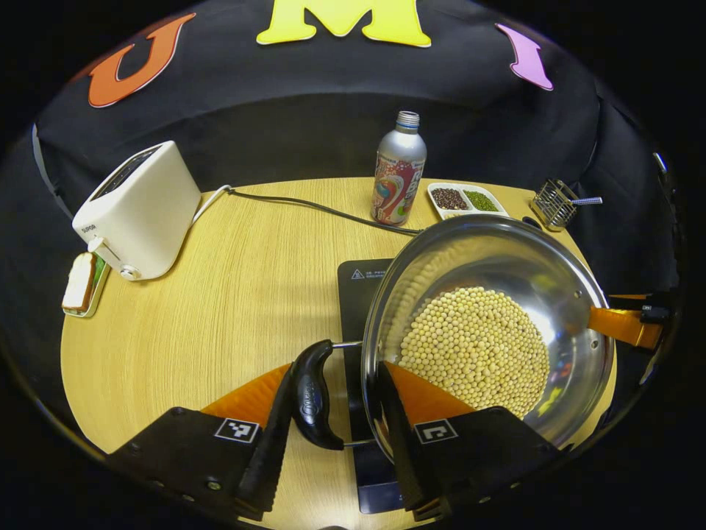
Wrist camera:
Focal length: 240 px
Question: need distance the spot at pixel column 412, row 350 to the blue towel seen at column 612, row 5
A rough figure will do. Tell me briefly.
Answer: I can't see the blue towel here.

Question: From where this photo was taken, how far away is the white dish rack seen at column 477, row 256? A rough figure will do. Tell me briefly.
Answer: I can't answer that: there isn't a white dish rack in the photo.

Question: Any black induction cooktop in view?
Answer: Yes

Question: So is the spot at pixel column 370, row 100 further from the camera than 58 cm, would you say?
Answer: No

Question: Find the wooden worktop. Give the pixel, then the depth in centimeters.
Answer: column 229, row 294, 26 cm

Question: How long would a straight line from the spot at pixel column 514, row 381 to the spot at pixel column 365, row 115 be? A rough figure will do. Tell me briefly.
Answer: Approximately 53 cm.

